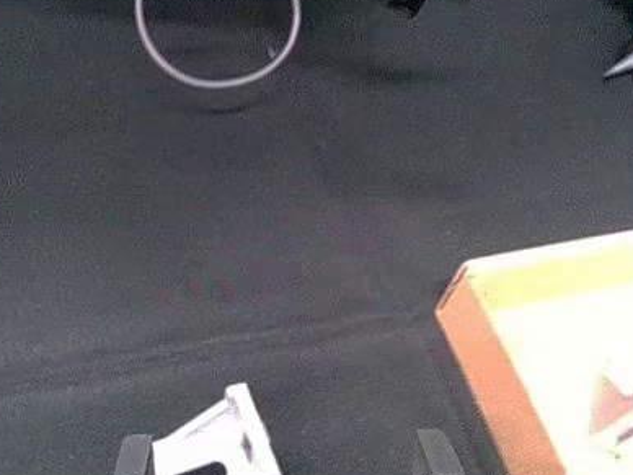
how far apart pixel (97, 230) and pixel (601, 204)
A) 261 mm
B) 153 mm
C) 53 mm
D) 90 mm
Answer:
A
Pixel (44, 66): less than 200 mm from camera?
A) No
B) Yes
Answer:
A
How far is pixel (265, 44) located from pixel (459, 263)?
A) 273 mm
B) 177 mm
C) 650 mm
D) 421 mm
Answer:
B
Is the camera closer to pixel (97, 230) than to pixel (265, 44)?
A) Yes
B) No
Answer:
A
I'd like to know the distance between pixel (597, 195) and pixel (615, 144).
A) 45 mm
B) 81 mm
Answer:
A
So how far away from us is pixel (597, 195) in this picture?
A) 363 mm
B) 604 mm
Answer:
A
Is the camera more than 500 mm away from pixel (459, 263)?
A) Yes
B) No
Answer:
B
